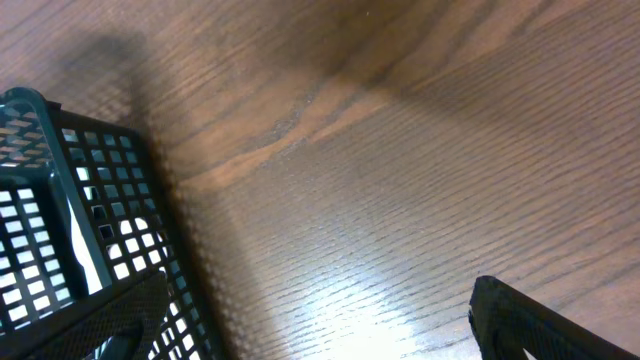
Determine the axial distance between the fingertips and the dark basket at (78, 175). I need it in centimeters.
8.9 centimeters or so.
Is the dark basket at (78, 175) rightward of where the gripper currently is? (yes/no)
No
